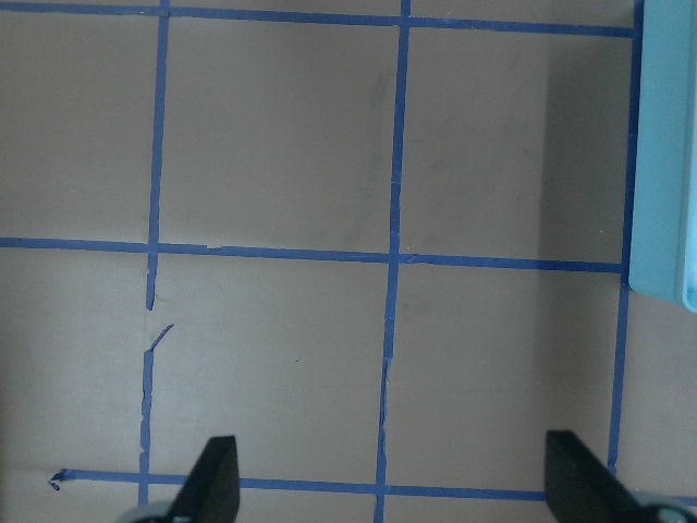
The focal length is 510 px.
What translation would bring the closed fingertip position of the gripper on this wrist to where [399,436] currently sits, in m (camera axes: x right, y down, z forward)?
(0.038, 0.124, 0.365)

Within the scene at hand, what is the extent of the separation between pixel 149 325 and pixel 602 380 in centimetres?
47.2

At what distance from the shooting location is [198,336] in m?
0.523

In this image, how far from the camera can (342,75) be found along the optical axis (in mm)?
514

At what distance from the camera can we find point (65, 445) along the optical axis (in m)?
0.526

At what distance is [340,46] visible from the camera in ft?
1.684

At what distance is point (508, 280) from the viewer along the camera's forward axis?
1.709 feet

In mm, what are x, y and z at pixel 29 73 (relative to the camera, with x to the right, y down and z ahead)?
(-327, -192, 513)

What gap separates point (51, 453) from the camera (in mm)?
526

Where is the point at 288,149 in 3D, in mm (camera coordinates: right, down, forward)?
(-64, -114, 517)

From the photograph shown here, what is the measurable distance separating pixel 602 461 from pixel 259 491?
0.359 meters

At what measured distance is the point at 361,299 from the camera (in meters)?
0.521

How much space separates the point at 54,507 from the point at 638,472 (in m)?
0.612

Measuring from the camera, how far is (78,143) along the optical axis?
51.5 centimetres

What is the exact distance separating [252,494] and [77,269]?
0.964 ft

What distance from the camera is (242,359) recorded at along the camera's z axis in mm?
523

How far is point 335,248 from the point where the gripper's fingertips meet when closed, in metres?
0.368

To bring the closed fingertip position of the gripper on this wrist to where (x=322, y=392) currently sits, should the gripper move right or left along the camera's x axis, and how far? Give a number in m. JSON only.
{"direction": "left", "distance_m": 0.041}

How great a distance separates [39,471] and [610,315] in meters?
0.615

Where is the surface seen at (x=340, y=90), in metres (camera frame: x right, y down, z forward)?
(-0.011, -0.173, 0.515)

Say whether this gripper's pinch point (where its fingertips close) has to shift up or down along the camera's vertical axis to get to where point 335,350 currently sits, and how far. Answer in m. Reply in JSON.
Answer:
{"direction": "down", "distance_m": 0.034}

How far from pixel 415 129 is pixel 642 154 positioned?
22.4 cm
